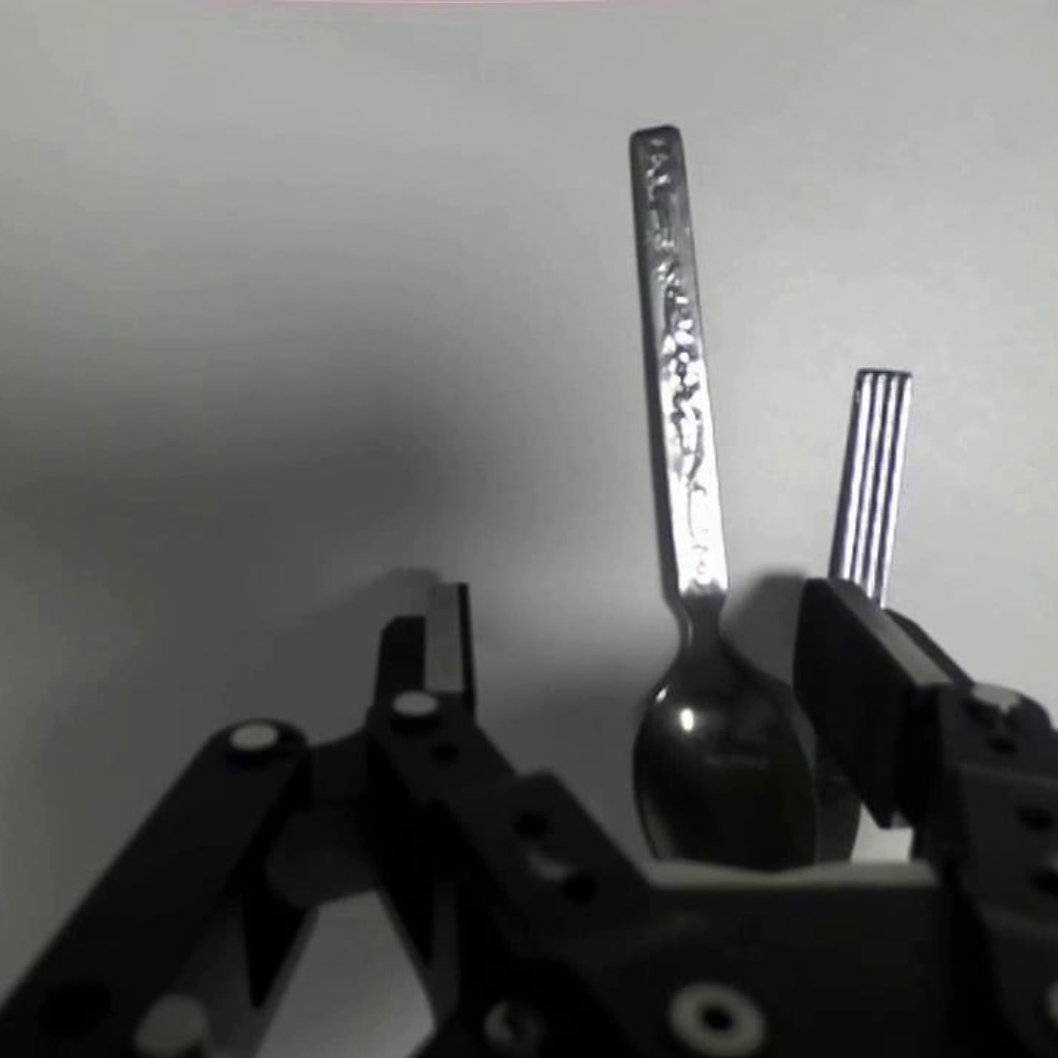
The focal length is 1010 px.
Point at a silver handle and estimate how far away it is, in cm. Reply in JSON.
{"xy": [660, 185], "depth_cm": 16.5}
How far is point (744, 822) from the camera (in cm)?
16.6
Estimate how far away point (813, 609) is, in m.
0.16
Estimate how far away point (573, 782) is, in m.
0.17
